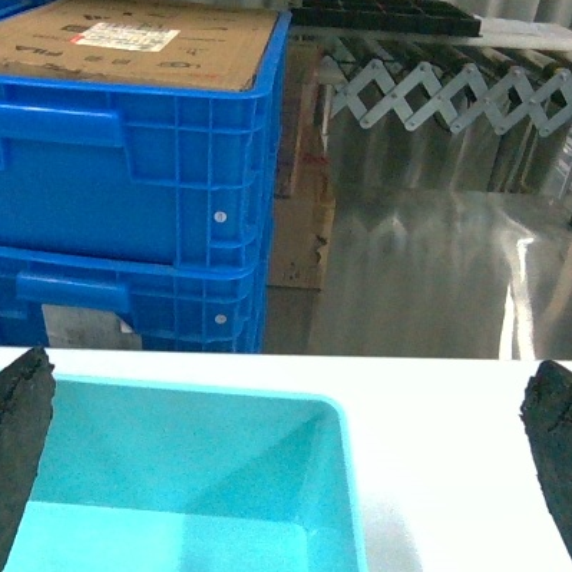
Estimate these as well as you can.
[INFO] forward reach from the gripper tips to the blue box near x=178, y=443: 149 millimeters
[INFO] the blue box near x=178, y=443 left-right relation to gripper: left
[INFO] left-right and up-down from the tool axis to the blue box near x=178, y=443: 44 millimeters to the left, 195 millimeters down
